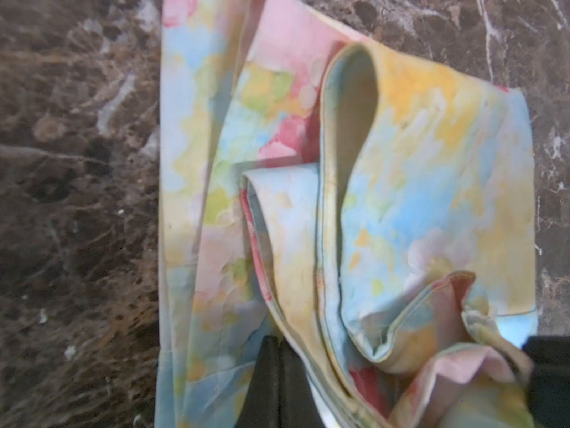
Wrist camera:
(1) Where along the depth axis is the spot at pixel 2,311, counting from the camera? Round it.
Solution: Maybe 3 in.
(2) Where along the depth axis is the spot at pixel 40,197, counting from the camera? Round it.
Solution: Maybe 3 in.
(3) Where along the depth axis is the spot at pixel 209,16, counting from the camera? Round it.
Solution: Maybe 4 in.
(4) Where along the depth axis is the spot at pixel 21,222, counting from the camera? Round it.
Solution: Maybe 3 in.
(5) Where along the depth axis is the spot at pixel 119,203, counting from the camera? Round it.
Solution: Maybe 3 in.
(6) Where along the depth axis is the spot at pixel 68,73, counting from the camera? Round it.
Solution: Maybe 3 in.
